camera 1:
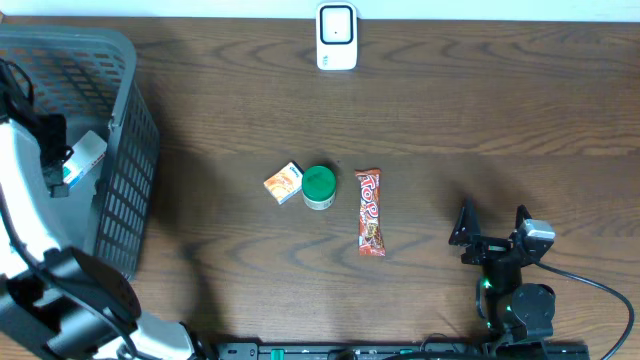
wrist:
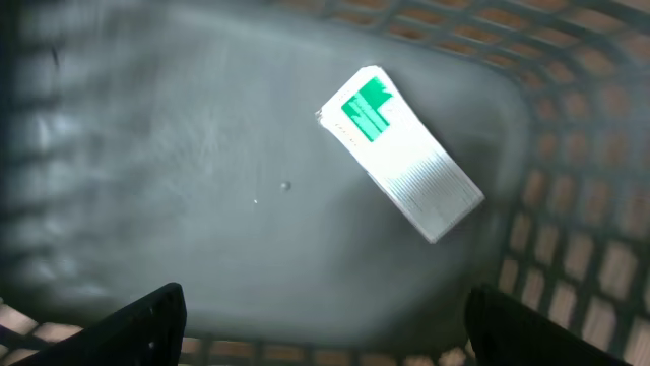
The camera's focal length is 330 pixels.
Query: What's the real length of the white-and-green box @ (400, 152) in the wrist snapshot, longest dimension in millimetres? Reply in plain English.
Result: The estimated length of the white-and-green box @ (400, 152) in the wrist snapshot is 129 millimetres.
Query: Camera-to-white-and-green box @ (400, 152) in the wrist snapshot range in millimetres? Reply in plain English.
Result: The distance between the camera and the white-and-green box @ (400, 152) in the wrist snapshot comes out to 225 millimetres.
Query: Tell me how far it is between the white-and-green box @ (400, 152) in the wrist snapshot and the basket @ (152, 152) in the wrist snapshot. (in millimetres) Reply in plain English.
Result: The distance from the white-and-green box @ (400, 152) in the wrist snapshot to the basket @ (152, 152) in the wrist snapshot is 169 millimetres.
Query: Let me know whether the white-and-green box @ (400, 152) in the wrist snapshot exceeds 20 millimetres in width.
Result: yes
